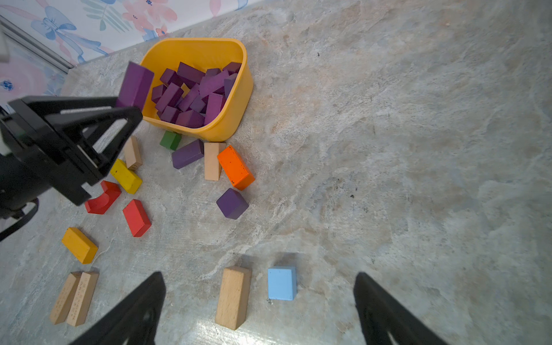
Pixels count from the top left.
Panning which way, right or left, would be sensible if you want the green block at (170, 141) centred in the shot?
left
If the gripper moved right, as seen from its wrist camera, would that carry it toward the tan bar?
no
